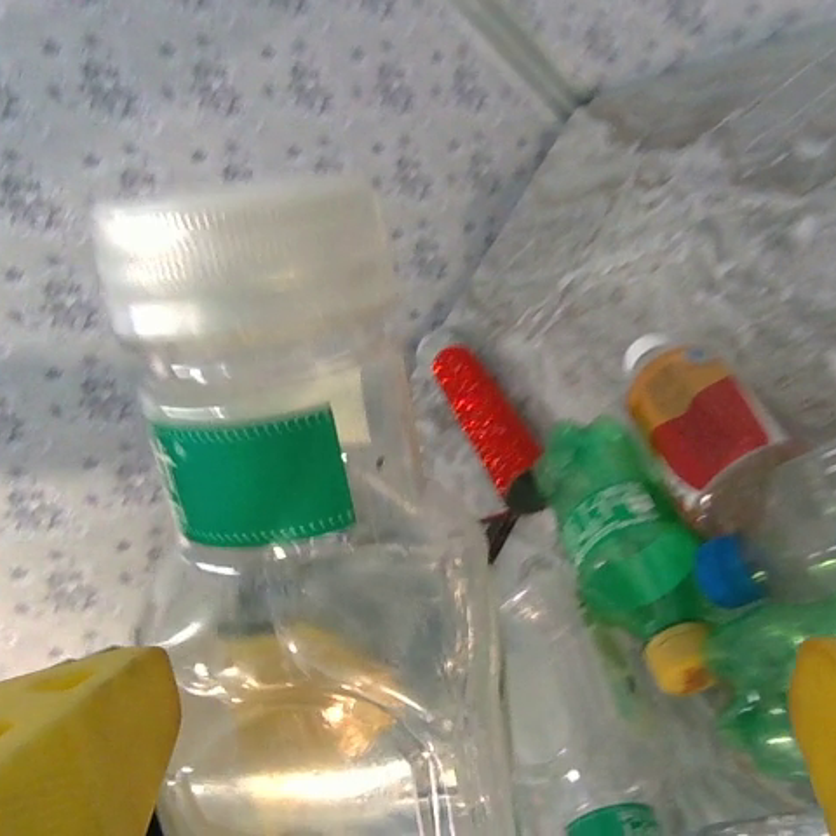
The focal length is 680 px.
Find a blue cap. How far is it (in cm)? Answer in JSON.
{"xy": [725, 579], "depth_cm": 28.6}
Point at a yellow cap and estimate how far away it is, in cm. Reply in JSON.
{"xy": [674, 652], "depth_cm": 28.1}
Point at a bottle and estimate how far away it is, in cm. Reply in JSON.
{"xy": [624, 539], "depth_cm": 31.4}
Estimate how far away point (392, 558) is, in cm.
10.9
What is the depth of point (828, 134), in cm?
42.7
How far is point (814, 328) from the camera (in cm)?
36.4
